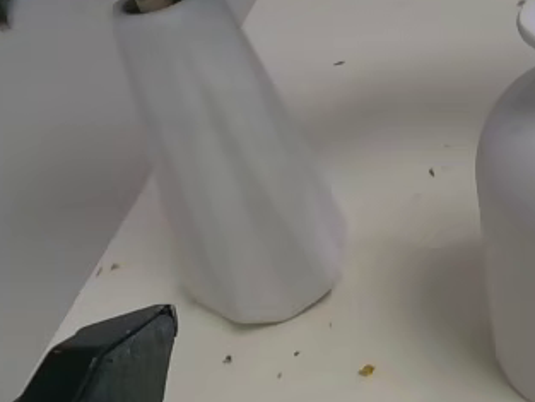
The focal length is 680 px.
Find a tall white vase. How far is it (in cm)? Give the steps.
Position in the image: (253, 216)
Edge pixels: (157, 181), (293, 121)
Apparent size = √((293 - 157)² + (181 - 121)²) = 149 px
True size ≈ 6.1 cm
Depth = focal length · true size / apparent size = 680 · 6.1 / 149 = 27.8 cm
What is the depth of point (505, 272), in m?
0.218
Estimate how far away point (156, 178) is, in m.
0.276
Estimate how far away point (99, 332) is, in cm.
8.6
